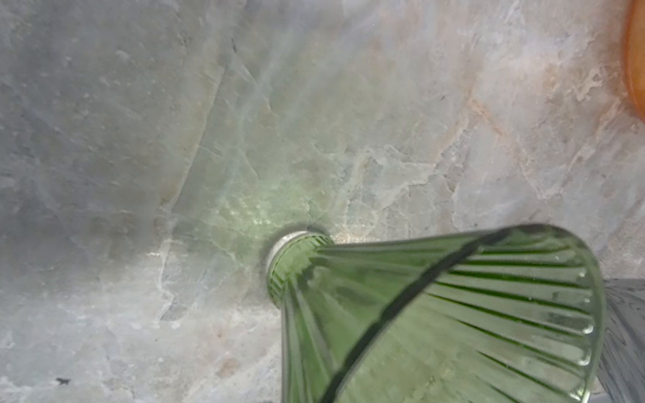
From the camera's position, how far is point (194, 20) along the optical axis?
0.125 meters

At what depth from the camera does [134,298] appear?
0.142m

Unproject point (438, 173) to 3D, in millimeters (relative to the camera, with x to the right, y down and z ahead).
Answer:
(47, -11, 181)

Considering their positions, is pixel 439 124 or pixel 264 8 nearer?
pixel 264 8

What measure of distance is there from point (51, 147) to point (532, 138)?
0.617 ft

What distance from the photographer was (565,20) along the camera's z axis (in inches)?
7.29

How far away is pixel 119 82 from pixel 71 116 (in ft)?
0.052

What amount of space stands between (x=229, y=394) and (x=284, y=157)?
3.52 inches

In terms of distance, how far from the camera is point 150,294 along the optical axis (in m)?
0.145

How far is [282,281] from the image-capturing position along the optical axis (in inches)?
6.23

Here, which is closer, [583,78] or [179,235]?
[179,235]

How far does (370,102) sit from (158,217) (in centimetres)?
8.3

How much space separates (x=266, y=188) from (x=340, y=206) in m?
0.031

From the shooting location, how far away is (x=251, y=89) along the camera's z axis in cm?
13.8

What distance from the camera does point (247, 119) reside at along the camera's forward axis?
5.53 inches

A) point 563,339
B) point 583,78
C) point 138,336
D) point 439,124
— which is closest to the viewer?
point 563,339

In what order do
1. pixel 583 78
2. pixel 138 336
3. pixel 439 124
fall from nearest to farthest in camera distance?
1. pixel 138 336
2. pixel 439 124
3. pixel 583 78

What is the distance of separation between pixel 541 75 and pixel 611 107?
51mm

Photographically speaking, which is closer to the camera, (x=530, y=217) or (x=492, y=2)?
(x=492, y=2)

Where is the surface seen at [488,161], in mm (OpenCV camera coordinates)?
(71, -16, 191)

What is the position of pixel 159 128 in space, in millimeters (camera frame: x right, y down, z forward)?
(-50, -21, 129)

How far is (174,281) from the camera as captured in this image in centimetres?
14.7

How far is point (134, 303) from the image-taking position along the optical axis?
0.469ft
